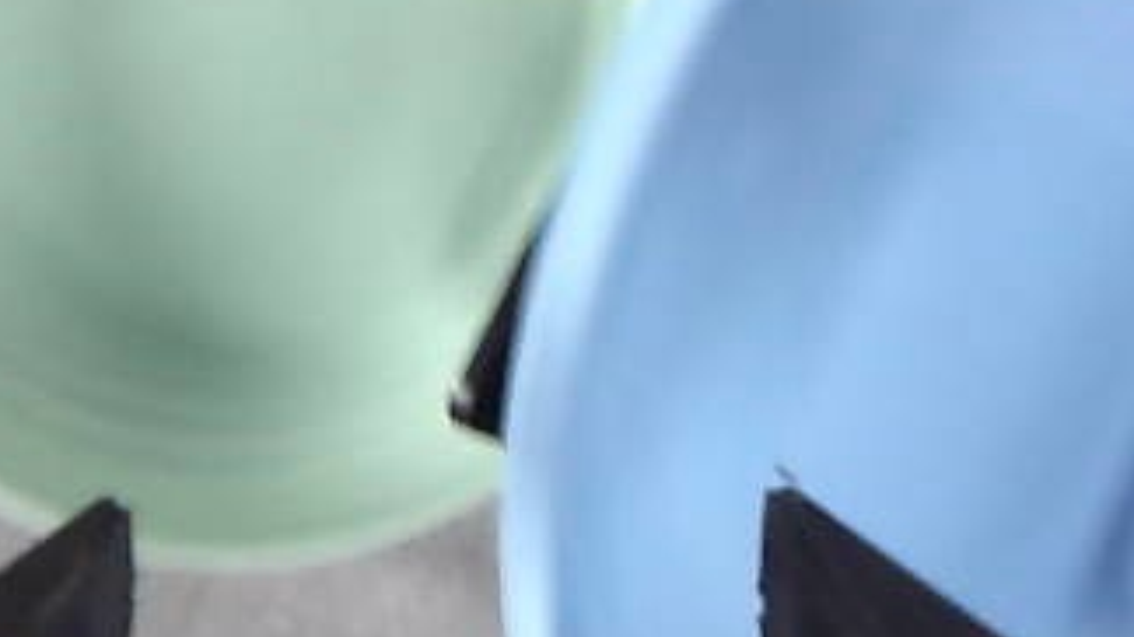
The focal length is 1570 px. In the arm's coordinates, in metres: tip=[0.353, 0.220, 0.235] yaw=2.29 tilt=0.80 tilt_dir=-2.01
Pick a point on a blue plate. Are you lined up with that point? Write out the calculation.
Blue plate: pixel (1034, 183)
Spot straight below the gripper: (715, 626)
Gap right in the picture ≈ 0.045 m
Gap up in the picture ≈ 0.064 m
Picture right, in the arm's axes = (cos(yaw), sin(yaw)) = (cos(2.29), sin(2.29)) = (-0.659, 0.752)
Picture up, in the arm's axes = (-sin(yaw), cos(yaw)) = (-0.752, -0.659)
Move = gap right × picture right + gap up × picture up = 0.045 × (-0.659, 0.752) + 0.064 × (-0.752, -0.659) = (-0.078, -0.008) m
Goal = tip + move = (0.353, 0.220) + (-0.078, -0.008) = (0.275, 0.212) m
Distance to move = √((-0.078)² + (-0.008)²) = 0.078 m
Lined up (within 0.02 m)? 0.078 ≥ 0.02, so no
